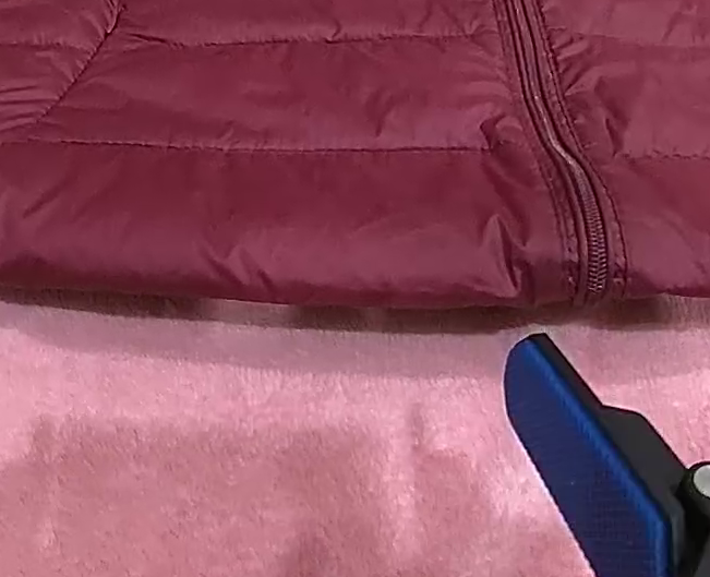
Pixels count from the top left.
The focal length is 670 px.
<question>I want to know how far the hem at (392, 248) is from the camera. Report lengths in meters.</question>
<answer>0.175</answer>
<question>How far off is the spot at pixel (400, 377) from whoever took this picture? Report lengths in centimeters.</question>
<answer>19.6</answer>
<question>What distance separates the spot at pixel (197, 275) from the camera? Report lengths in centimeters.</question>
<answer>17.7</answer>
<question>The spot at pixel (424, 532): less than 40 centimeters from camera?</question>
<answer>Yes.</answer>
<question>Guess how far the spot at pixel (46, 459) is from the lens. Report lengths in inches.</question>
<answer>7.0</answer>
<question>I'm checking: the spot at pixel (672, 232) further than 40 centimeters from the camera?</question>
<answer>No.</answer>
